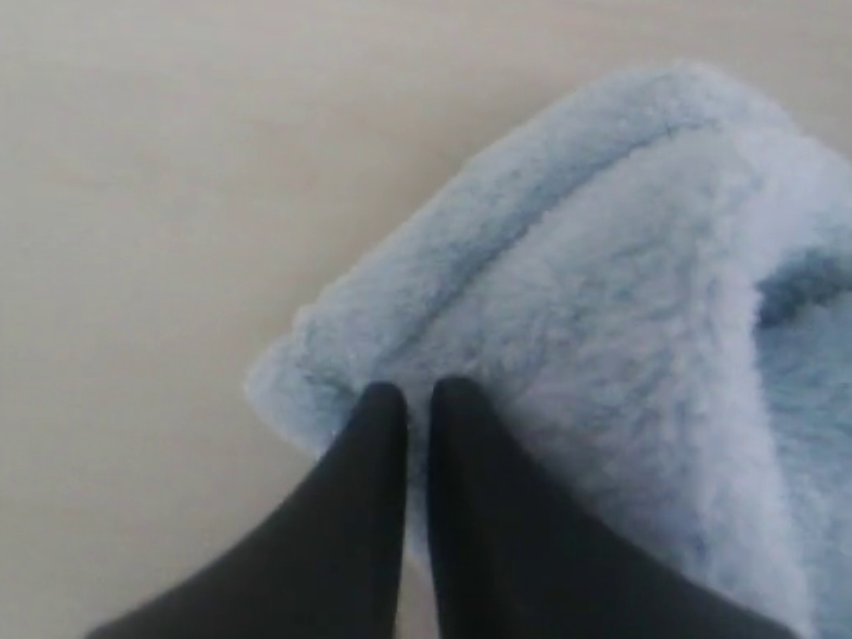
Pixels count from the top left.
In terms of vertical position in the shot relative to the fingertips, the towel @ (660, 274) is further up.
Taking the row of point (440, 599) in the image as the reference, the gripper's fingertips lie above it.
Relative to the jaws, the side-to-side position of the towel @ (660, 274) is 28 millimeters right.
